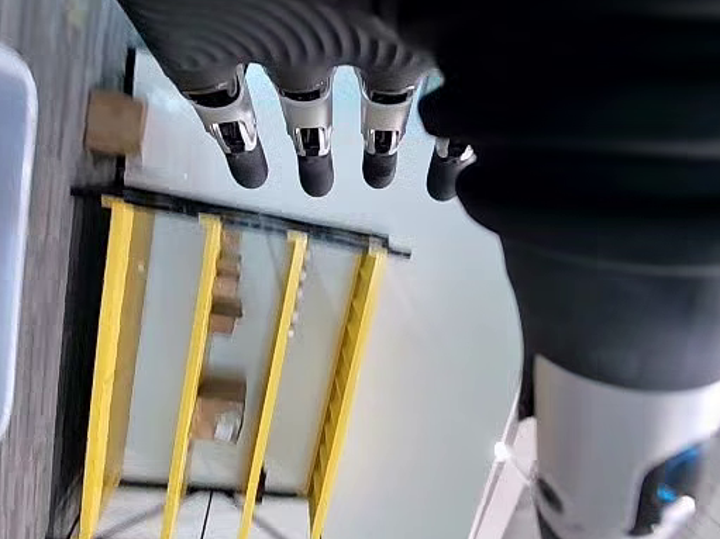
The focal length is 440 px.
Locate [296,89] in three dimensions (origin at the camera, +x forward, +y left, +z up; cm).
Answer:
(13.2, 1.9, 5.3)

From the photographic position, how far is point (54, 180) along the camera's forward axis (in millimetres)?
1170

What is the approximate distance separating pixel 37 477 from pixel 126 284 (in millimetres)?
634

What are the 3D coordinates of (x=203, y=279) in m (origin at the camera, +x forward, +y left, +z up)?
(1.371, 0.495, -0.031)

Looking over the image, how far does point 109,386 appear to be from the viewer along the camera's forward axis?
1.326 m

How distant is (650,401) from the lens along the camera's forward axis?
72mm

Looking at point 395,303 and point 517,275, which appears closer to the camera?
point 517,275

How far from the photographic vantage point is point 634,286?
0.064 m

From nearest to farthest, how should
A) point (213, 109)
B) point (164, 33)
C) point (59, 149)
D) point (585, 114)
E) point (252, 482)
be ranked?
point (585, 114), point (164, 33), point (213, 109), point (59, 149), point (252, 482)

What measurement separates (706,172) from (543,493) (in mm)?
69

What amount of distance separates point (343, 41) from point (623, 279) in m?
0.066

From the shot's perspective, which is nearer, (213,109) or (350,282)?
(213,109)

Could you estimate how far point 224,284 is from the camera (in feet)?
4.730

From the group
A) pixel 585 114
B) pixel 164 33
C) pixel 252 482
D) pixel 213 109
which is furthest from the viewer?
pixel 252 482

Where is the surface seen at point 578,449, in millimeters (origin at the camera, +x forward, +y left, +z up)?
(82, -40, -33)

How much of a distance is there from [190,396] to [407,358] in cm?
82.1

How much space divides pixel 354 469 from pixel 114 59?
173.2cm

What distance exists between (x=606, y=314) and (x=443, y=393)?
184.6cm

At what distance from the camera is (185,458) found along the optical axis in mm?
1451

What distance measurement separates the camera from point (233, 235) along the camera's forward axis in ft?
4.687

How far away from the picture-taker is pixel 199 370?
1.436m

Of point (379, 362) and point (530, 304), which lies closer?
point (530, 304)

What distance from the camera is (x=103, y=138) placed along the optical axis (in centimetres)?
129.8
